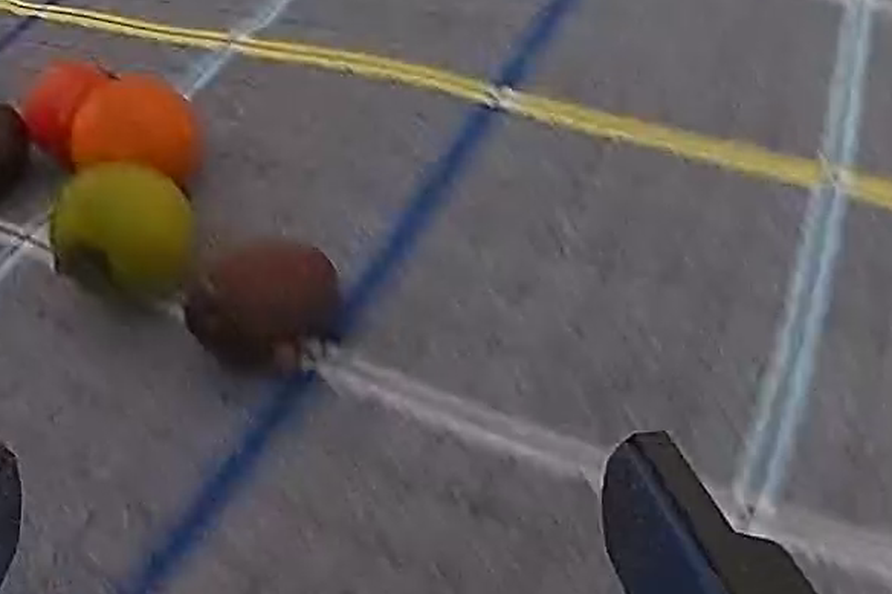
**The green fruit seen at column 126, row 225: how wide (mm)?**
Approximately 36 mm.

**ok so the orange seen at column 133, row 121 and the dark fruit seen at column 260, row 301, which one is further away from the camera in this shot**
The orange.

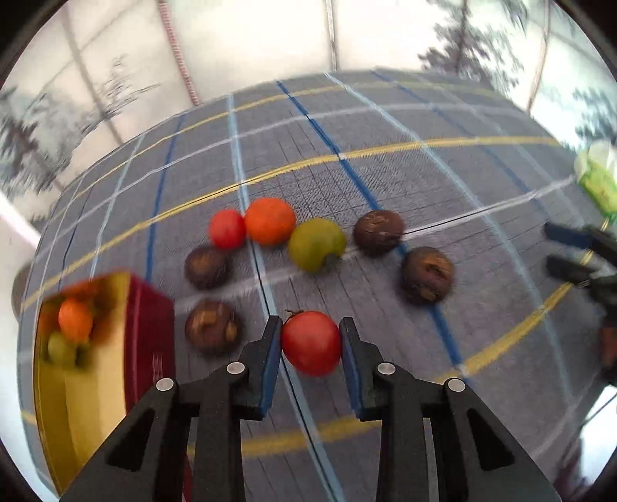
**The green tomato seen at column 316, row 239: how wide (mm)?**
Approximately 35 mm.

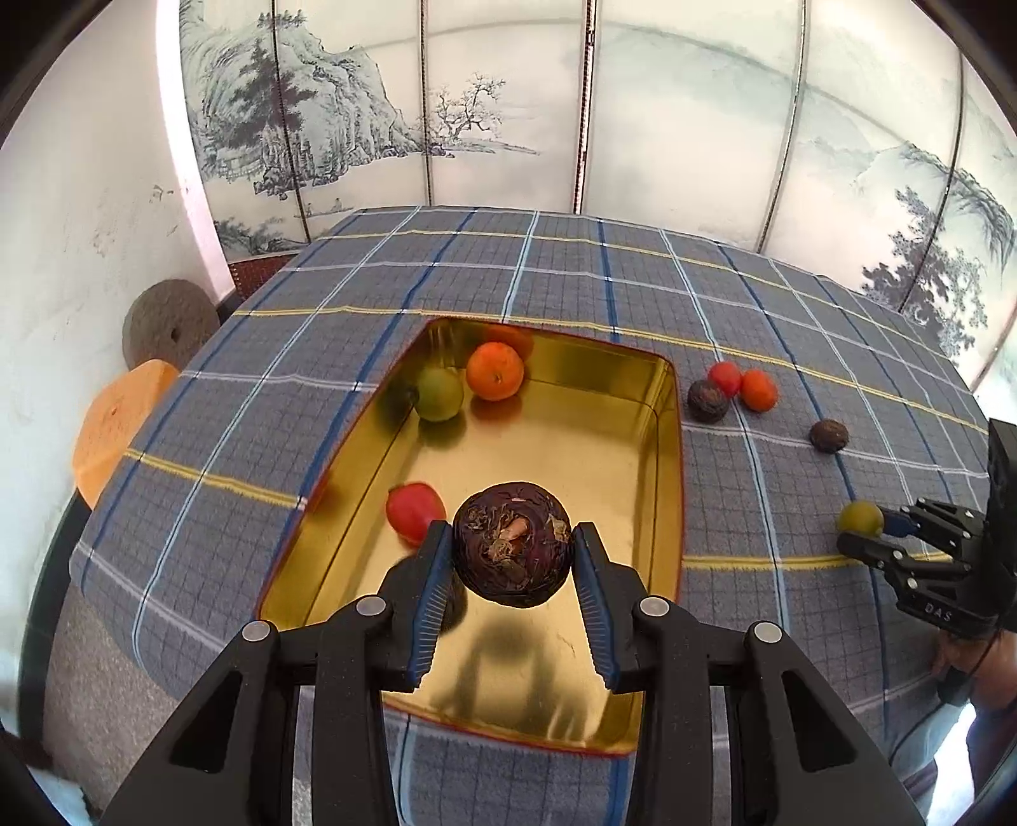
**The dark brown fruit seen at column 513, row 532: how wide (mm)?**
Approximately 33 mm.

